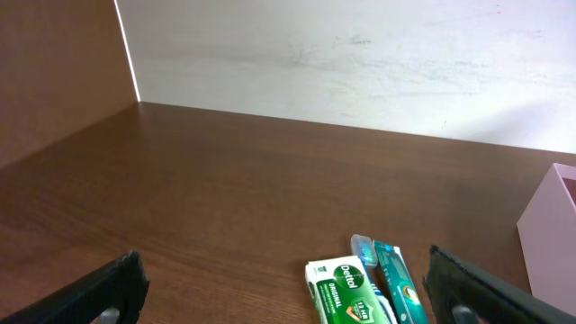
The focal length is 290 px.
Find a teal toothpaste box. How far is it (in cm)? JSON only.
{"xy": [409, 309], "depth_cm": 24.7}
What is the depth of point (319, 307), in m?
0.241
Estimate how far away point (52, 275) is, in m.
0.296
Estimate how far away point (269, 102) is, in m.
0.665
